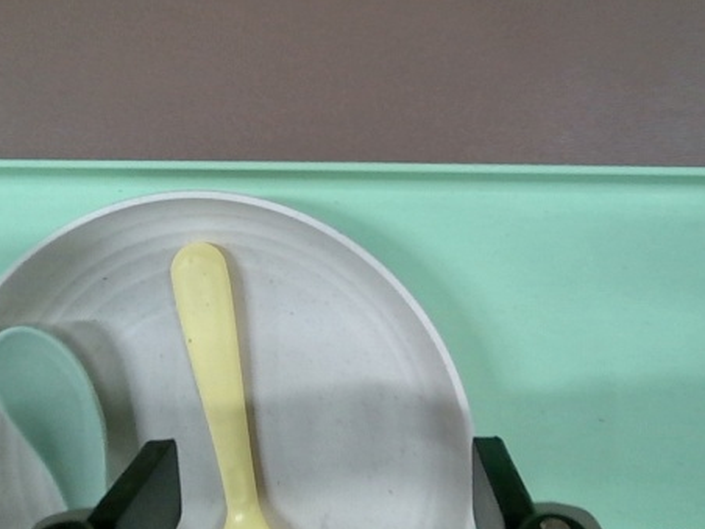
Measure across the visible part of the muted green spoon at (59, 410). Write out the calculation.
Actual size ≈ 3.2 cm
Edges: (22, 435), (92, 388)
Apparent size = √((92 - 22)² + (435 - 388)²) = 84 px
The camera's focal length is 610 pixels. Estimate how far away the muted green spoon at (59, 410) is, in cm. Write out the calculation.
Depth = focal length × actual size / apparent size = 610 × 3.2 / 84 = 23.2 cm
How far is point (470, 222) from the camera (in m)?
0.23
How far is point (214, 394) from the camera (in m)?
0.23
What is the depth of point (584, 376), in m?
0.23
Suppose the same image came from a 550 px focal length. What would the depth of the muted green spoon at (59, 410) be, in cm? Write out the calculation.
Depth = focal length × actual size / apparent size = 550 × 3.2 / 84 = 21.0 cm
